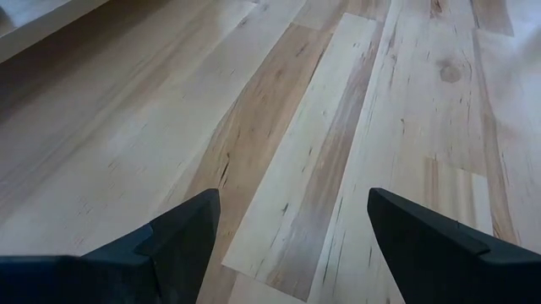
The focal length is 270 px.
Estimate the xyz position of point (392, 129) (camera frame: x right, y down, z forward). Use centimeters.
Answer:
(8.4, -1.8, 19.1)

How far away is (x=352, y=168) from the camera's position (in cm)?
17.0

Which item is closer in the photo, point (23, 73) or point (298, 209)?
point (298, 209)

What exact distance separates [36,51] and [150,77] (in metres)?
0.096

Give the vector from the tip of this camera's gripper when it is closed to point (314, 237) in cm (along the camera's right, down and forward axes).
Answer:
(1.2, 2.4, 3.3)

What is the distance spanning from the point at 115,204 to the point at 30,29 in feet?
0.400

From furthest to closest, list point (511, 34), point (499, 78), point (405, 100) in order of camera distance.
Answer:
point (511, 34) > point (499, 78) > point (405, 100)

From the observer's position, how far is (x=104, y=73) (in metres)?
0.205

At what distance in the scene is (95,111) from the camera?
0.597 ft

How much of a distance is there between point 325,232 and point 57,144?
6.55 inches

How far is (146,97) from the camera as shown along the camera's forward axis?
0.633 ft

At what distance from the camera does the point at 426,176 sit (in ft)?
0.558

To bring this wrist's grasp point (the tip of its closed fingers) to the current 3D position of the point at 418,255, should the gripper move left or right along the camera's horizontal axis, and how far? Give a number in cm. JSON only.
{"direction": "right", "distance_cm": 3.1}

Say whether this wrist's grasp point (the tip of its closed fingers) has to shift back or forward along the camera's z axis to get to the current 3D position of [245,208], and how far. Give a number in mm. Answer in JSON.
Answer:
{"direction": "forward", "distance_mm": 40}

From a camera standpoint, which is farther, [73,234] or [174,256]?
[73,234]

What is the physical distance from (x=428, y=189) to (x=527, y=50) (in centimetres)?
22.4

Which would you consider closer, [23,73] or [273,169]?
[273,169]

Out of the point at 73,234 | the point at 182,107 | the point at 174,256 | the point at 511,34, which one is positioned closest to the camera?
the point at 174,256

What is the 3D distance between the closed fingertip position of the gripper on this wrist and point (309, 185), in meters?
0.052

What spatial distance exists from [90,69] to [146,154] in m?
0.099

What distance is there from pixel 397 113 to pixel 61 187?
0.220m

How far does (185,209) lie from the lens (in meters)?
0.083

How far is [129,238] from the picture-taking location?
0.215 feet

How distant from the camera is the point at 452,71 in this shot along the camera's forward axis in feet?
0.778

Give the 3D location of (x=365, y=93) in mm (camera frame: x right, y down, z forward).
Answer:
(72, -48, 212)

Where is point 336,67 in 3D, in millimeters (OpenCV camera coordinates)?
(53, -73, 228)

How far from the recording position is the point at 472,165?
0.583 feet
